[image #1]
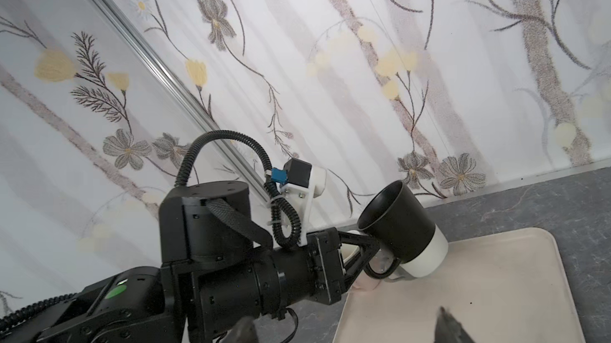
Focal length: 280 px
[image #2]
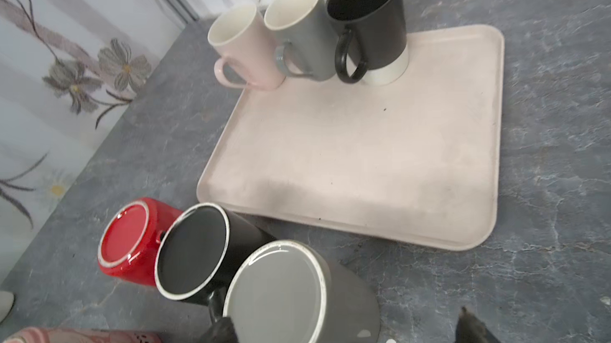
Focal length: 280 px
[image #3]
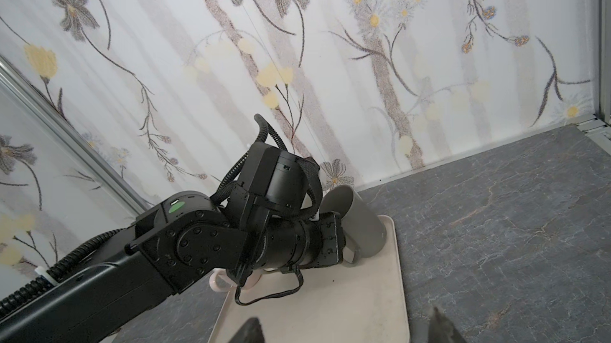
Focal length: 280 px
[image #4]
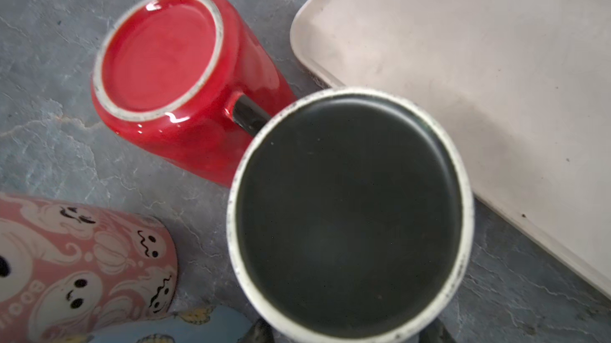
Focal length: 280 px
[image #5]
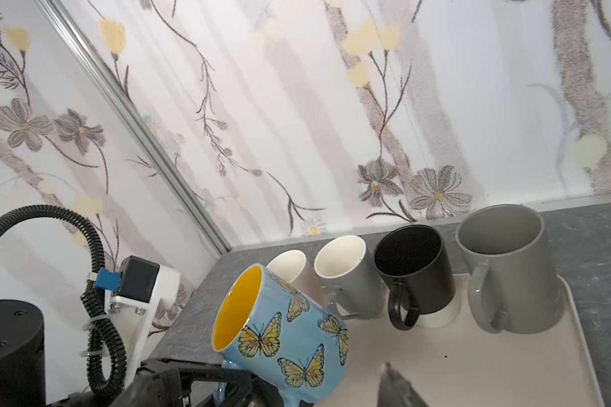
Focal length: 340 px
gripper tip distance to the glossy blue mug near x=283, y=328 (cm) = 20.4
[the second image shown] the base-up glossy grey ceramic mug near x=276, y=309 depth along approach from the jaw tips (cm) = 6.0
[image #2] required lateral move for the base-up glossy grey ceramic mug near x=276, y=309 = left
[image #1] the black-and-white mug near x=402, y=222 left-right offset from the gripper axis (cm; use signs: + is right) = +7.3
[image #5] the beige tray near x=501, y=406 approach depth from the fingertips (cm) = 15.8
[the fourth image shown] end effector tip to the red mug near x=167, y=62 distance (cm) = 13.7
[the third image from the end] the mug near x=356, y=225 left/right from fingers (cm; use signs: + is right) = +2.4
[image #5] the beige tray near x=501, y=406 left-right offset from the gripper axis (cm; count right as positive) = +24.0
